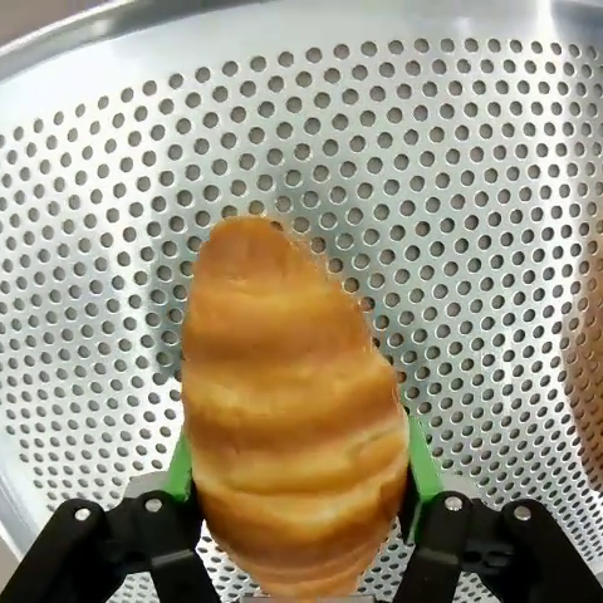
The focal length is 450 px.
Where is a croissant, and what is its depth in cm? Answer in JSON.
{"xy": [295, 427], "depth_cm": 9.7}
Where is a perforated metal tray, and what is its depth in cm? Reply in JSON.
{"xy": [474, 156], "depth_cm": 12.9}
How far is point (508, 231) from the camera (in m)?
0.136
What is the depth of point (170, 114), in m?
0.121
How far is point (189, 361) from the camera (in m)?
0.106
